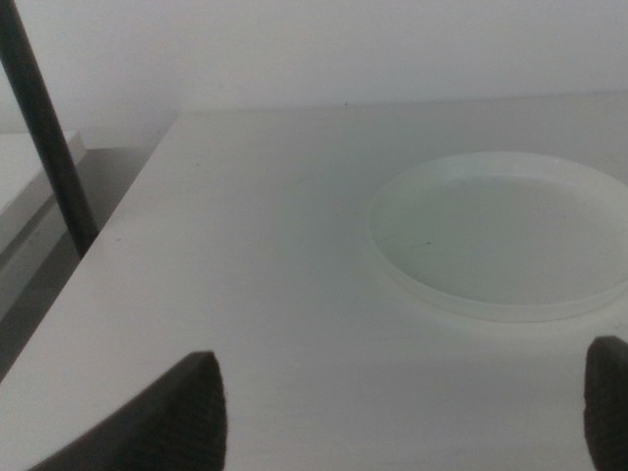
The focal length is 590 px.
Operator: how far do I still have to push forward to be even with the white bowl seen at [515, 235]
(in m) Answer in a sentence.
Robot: For the fingertips to be even with the white bowl seen at [515, 235], the arm must advance 0.276 meters.
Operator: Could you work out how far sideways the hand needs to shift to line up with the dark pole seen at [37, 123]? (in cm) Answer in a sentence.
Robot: The side-to-side move that centers the gripper on the dark pole seen at [37, 123] is 24.2 centimeters left.
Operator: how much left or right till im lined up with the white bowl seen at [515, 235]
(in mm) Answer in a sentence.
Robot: The side offset from the fingertips to the white bowl seen at [515, 235] works out to 82 millimeters right.
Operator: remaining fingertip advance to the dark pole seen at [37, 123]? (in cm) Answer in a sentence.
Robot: The fingertips would draw even with the dark pole seen at [37, 123] after a forward move of 30.6 centimeters.
